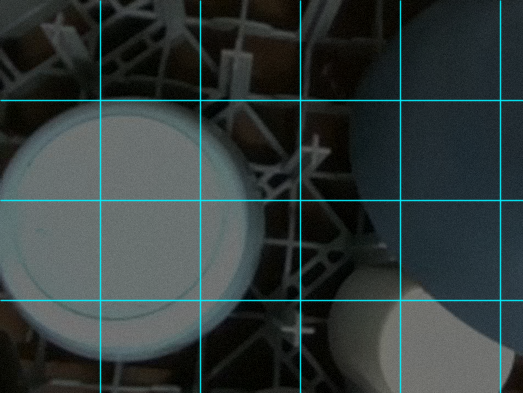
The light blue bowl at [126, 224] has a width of 10 cm.
